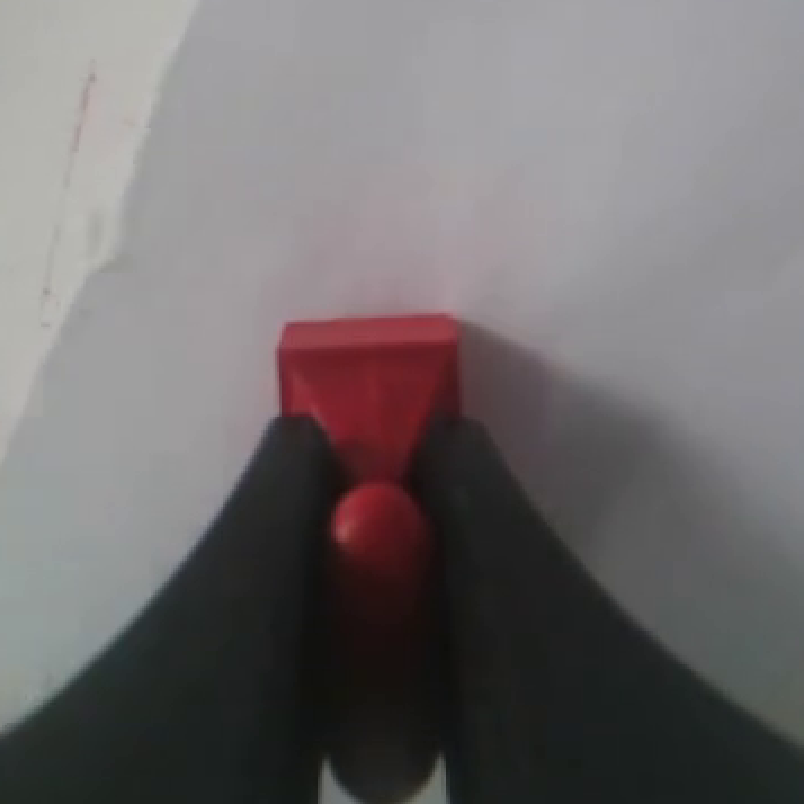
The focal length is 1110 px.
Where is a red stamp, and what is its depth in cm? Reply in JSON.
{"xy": [368, 388], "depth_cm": 11.7}
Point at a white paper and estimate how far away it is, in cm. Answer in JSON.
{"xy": [593, 131], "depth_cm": 13.6}
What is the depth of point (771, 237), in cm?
13.1
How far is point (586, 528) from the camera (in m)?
0.14
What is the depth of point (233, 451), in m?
0.16
